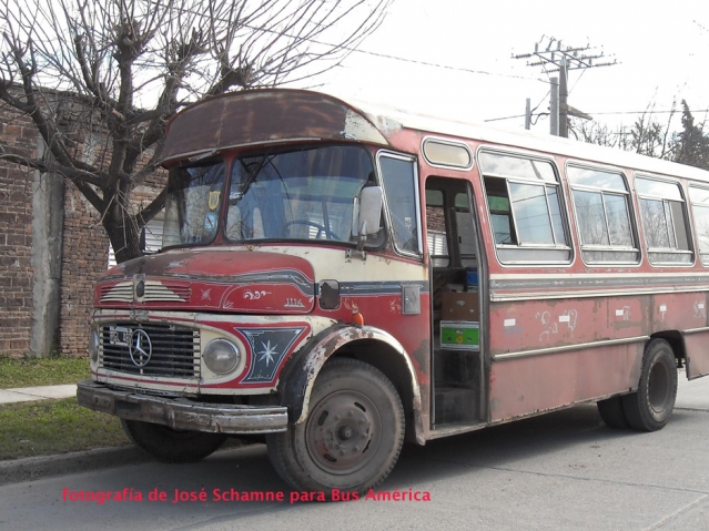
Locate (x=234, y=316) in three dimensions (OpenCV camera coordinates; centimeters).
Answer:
(-81, 35, 573)

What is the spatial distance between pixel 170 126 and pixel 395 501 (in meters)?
3.72

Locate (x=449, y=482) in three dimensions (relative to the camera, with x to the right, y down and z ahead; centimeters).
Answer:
(78, 177, 685)

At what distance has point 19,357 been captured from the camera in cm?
1287

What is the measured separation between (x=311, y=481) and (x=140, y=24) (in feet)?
17.0

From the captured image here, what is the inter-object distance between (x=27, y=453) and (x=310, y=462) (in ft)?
9.50

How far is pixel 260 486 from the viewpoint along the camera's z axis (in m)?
6.73

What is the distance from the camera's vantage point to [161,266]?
20.3 ft

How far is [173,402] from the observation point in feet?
18.9

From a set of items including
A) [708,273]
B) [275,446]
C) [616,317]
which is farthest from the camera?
[708,273]

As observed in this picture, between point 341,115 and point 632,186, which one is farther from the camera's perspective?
point 632,186

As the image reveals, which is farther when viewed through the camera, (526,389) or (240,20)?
(240,20)

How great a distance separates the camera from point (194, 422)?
18.3ft

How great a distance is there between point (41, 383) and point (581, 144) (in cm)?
762

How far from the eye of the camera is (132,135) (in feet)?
28.8

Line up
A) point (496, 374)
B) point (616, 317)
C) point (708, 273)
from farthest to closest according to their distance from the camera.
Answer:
point (708, 273), point (616, 317), point (496, 374)

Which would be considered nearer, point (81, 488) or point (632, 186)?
point (81, 488)

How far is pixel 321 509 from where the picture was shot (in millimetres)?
5967

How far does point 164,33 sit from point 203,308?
424 centimetres

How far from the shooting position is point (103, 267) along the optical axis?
13.8m

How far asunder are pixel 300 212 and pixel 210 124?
1195mm

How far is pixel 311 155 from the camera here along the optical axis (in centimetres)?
642

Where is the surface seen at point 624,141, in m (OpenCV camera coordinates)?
(9.41, -4.34, 29.40)
